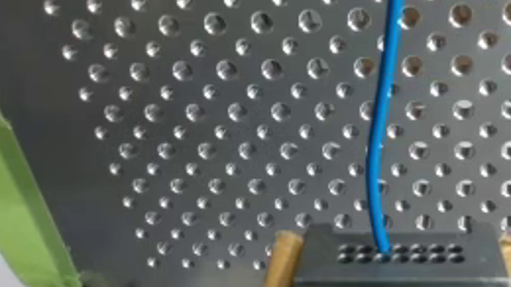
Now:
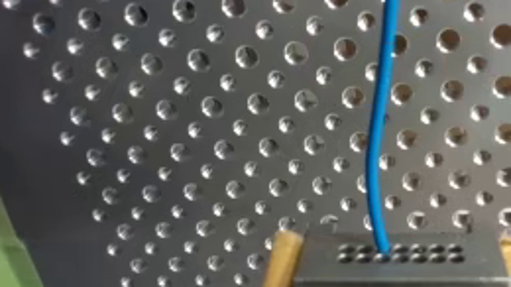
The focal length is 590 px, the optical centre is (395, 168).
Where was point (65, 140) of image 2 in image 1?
[49, 9]
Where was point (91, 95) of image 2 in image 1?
out of view
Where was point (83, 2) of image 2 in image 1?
out of view
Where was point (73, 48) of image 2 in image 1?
out of view
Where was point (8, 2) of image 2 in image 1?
out of view
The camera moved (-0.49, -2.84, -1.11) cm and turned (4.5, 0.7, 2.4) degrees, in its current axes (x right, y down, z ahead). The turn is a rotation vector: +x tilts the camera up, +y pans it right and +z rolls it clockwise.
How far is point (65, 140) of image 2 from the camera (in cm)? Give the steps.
Same point in image 1: (49, 9)
Lens distortion: small
Corrected for the turn = (49, 9) rotated by (-4.5, -0.7, -2.4) degrees = (40, 71)
Shift in y = 71 - 140 = -69 px
Pixels from centre = 71 - 168 = -97 px
Depth = (focal length * move down - pixels from centre * move ahead) / shift = (590 * (-2.84) - (-97) * (-1.11)) / (-69) = (-1675.6 - 107.67) / (-69) = -1783.27 / (-69) = 25.8 cm
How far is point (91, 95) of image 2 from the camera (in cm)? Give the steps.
Same point in image 1: out of view, so can't triangulate
Estimated depth: about 25.2 cm
